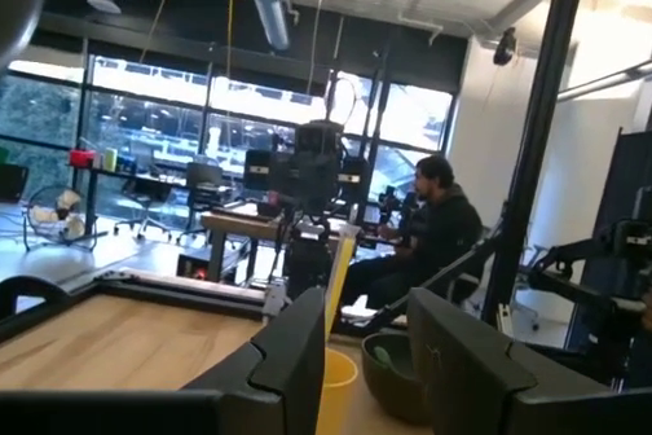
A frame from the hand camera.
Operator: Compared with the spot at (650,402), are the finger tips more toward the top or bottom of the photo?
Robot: The finger tips are nearer the top of the photo than the spot at (650,402).
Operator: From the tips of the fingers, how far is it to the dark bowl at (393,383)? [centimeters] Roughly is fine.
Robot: It measures 41 centimeters.
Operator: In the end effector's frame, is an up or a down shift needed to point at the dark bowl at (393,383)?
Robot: You'd move down.
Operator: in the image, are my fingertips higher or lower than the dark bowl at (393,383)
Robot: In the image, the fingertips appear higher than the dark bowl at (393,383).
